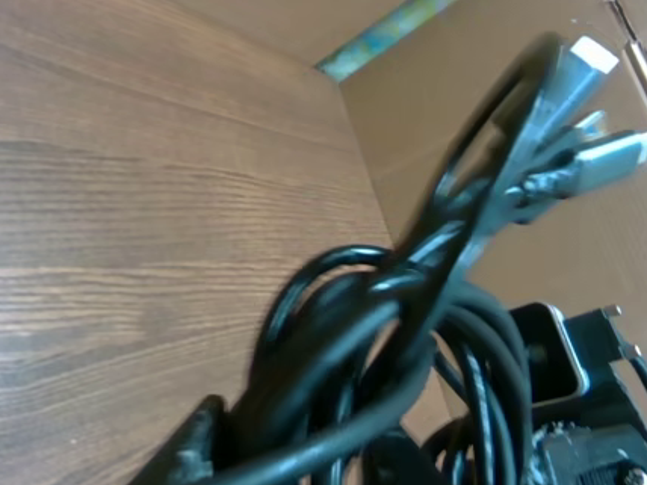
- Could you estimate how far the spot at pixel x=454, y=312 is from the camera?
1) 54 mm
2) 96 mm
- 2) 96 mm
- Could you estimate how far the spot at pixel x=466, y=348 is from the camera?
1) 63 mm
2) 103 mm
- 2) 103 mm
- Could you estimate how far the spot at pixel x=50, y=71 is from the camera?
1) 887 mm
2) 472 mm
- 2) 472 mm
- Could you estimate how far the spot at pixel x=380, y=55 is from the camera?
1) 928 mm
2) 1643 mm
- 1) 928 mm
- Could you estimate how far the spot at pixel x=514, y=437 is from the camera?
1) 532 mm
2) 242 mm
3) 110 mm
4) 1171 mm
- 3) 110 mm
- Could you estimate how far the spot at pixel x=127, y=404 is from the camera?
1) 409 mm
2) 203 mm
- 1) 409 mm
